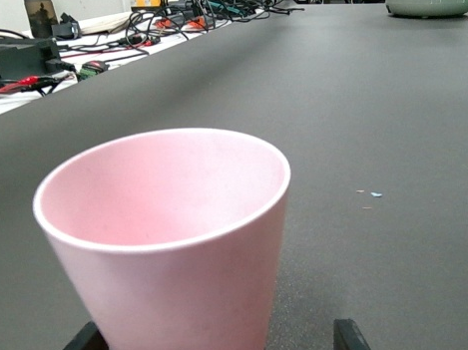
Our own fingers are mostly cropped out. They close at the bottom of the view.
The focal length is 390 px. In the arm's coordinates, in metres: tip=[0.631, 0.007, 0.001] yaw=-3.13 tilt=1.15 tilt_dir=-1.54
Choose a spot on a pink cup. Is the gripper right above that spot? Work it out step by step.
Pink cup: pixel (161, 221)
Where the gripper would land: (223, 346)
Gap right in the image ~ -0.021 m
Gap up in the image ~ 0.020 m
Image right, in the arm's axes = (cos(yaw), sin(yaw)) = (cos(-3.13), sin(-3.13)) = (-1.000, -0.012)
Image up, in the arm's axes = (-sin(yaw), cos(yaw)) = (0.012, -1.000)
Move = gap right * image right + gap up * image up = -0.021 * (-1.000, -0.012) + 0.020 * (0.012, -1.000) = (0.021, -0.020) m
New position = tip + move = (0.631, 0.007) + (0.021, -0.020) = (0.652, -0.013) m
Distance to move = sqrt(0.021**2 + (-0.020)**2) = 0.029 m
Lined up (within 0.02 m)? 0.029 >= 0.02, so no
